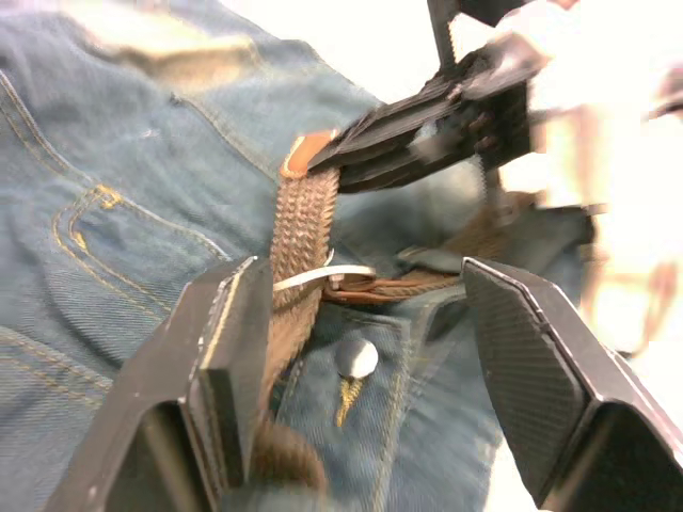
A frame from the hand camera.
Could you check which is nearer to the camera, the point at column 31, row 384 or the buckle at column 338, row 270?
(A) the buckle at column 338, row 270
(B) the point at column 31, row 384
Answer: B
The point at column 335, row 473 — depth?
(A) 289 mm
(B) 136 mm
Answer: B
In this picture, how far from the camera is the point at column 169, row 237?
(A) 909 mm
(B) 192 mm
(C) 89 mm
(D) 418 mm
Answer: B
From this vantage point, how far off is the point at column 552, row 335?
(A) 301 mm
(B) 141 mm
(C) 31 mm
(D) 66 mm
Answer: D
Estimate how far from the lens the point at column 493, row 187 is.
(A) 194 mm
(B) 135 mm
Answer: A
